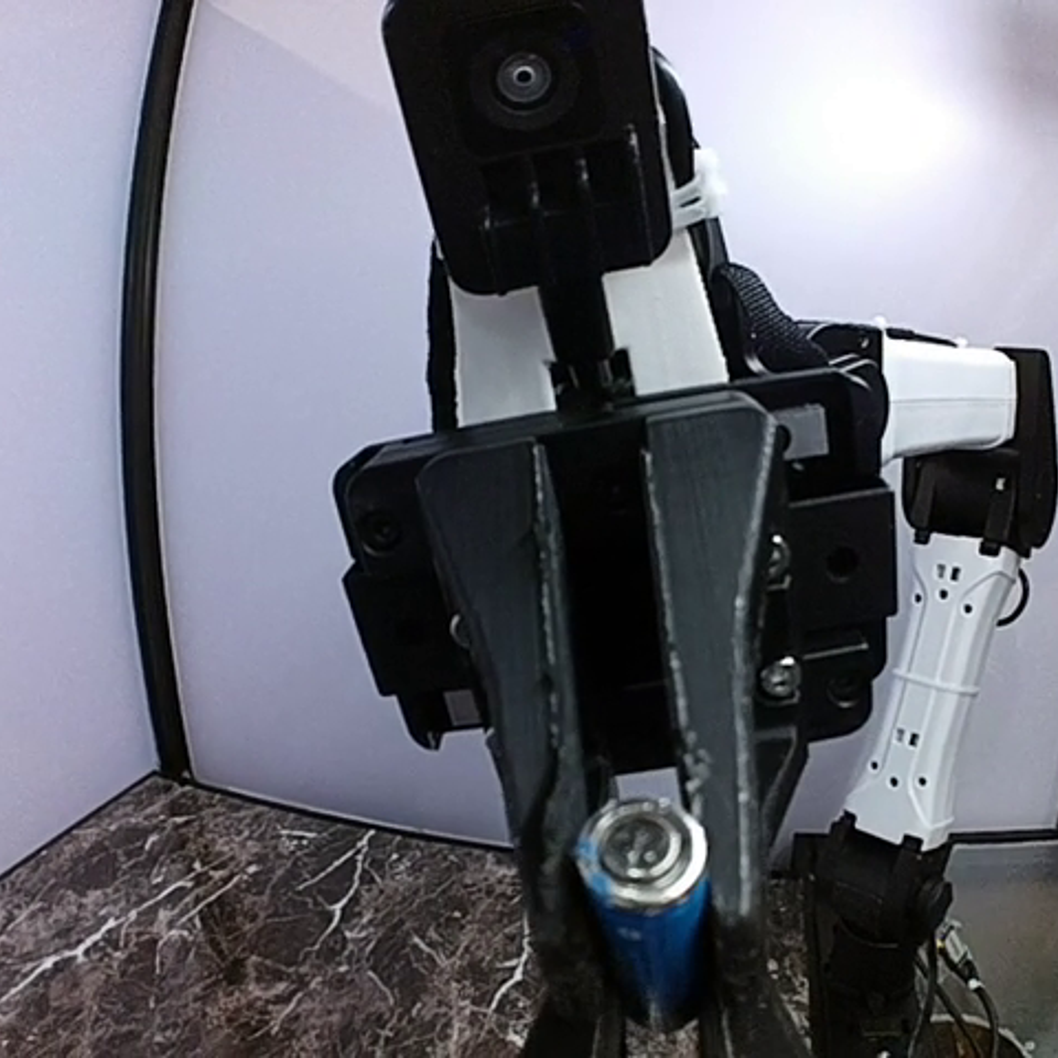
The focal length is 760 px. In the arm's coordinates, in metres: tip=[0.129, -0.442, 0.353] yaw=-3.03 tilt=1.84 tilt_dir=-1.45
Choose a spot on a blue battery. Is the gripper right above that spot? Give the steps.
Blue battery: pixel (642, 854)
Going straight down, the gripper lands at: (663, 932)
Offset right in the picture ≈ -0.003 m
Offset up in the picture ≈ -0.024 m (measured parallel to the ground, though from here the point appears above the landing spot)
Picture right, in the arm's axes = (cos(yaw), sin(yaw)) = (cos(-3.03), sin(-3.03)) = (-0.994, -0.111)
Picture up, in the arm's axes = (-sin(yaw), cos(yaw)) = (0.111, -0.994)
Move = offset right · picture right + offset up · picture up = -0.003 · (-0.994, -0.111) + (-0.024) · (0.111, -0.994) = (0.000, 0.024) m
New position = tip + move = (0.129, -0.442) + (0.000, 0.024) = (0.129, -0.418) m
Distance to move = √(0.000² + 0.024²) = 0.024 m
Lined up (within 0.02 m)? 0.024 ≥ 0.02, so no
